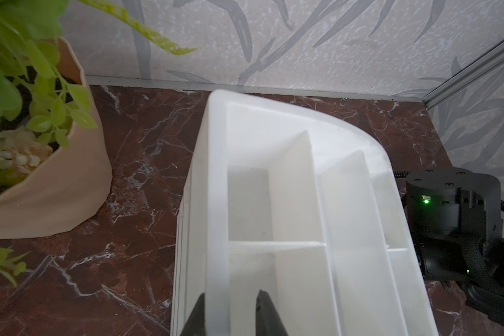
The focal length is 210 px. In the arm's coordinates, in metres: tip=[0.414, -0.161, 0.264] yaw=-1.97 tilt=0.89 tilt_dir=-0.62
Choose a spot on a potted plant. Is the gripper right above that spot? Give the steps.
Potted plant: pixel (21, 167)
Going straight down, the gripper lands at: (191, 284)
Error right in the picture ≈ -0.145 m
Error up in the picture ≈ 0.082 m
Picture right, in the arm's axes = (cos(yaw), sin(yaw)) = (cos(-1.97), sin(-1.97)) = (-0.389, -0.921)
Picture up, in the arm's axes = (-sin(yaw), cos(yaw)) = (0.921, -0.389)
Move = error right × picture right + error up × picture up = -0.145 × (-0.389, -0.921) + 0.082 × (0.921, -0.389) = (0.132, 0.102) m
Target = tip + move = (0.414, -0.161) + (0.132, 0.102) = (0.546, -0.059) m
Distance to move = √(0.132² + 0.102²) = 0.167 m
Lined up (within 0.02 m)? 0.167 ≥ 0.02, so no
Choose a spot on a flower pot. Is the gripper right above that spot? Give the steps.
Flower pot: pixel (61, 195)
Going straight down, the gripper lands at: (191, 284)
Error right in the picture ≈ -0.136 m
Error up in the picture ≈ 0.077 m
Picture right, in the arm's axes = (cos(yaw), sin(yaw)) = (cos(-1.97), sin(-1.97)) = (-0.389, -0.921)
Picture up, in the arm's axes = (-sin(yaw), cos(yaw)) = (0.921, -0.389)
Move = error right × picture right + error up × picture up = -0.136 × (-0.389, -0.921) + 0.077 × (0.921, -0.389) = (0.124, 0.095) m
Target = tip + move = (0.414, -0.161) + (0.124, 0.095) = (0.538, -0.066) m
Distance to move = √(0.124² + 0.095²) = 0.156 m
Lined up (within 0.02 m)? 0.156 ≥ 0.02, so no
